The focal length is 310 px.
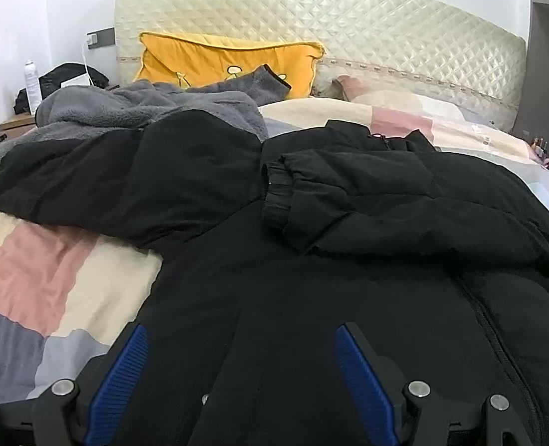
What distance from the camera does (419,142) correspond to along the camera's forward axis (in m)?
0.517

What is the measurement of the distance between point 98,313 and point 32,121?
41.66 inches

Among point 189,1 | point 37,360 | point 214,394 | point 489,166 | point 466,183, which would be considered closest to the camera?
point 214,394

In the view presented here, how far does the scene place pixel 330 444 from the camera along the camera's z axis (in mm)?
121

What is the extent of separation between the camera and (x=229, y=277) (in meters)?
0.250

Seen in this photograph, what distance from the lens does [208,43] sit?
2.925 ft

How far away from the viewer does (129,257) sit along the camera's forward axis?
0.298 meters

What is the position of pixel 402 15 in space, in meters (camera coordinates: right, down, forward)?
(0.497, -0.777, 0.879)

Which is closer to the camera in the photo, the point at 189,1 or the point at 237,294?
the point at 237,294

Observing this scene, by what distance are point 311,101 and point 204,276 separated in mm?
569

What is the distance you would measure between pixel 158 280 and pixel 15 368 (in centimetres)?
16.7

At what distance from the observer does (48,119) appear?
1.785 feet

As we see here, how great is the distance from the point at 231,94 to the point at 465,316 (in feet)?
1.840

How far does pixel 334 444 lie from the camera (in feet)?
0.394

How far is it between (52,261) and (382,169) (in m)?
0.388

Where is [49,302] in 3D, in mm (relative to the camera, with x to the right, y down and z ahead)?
(-228, 78, 243)

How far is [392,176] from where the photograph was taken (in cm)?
29.9

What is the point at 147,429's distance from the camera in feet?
0.410

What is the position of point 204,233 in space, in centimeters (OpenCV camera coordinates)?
(-7.0, 1.0, 30.4)

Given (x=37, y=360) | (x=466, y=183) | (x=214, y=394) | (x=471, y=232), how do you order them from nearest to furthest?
(x=214, y=394), (x=37, y=360), (x=471, y=232), (x=466, y=183)

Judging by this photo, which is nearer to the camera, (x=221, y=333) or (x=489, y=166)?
(x=221, y=333)

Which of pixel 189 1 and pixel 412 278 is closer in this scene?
pixel 412 278

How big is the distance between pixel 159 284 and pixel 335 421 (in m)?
0.191
